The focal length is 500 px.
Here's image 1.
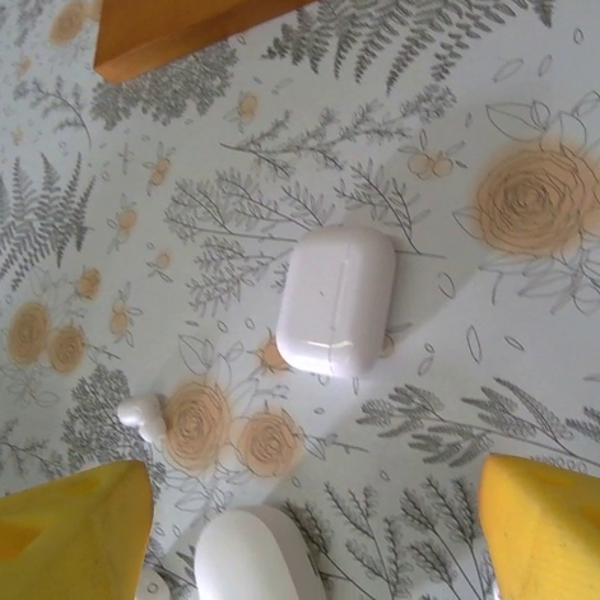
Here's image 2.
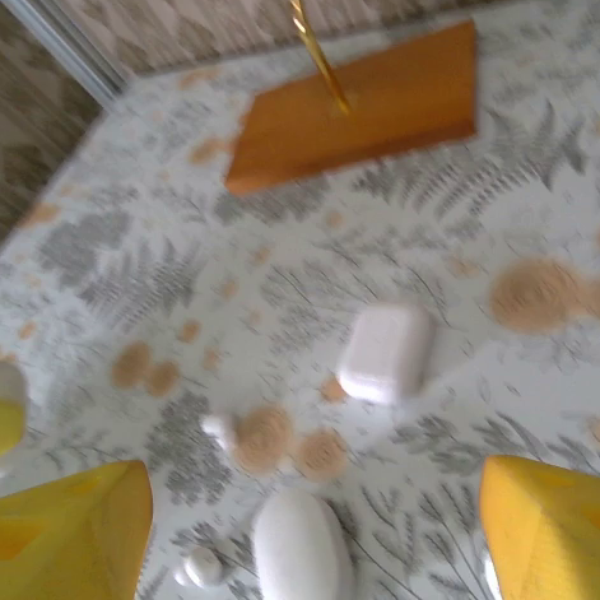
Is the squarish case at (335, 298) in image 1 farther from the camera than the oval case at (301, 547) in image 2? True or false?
False.
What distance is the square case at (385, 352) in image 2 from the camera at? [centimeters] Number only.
26.3
